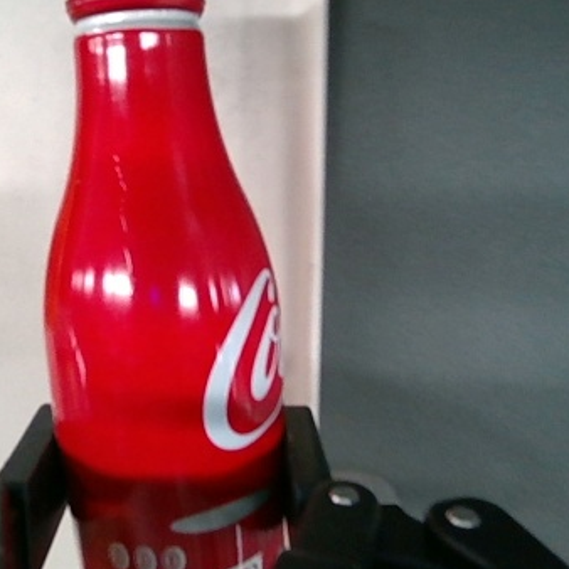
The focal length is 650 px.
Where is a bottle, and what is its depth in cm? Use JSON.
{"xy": [160, 307], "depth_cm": 11.2}
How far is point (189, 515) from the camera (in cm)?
11.8
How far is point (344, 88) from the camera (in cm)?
20.2
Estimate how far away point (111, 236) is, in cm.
11.4
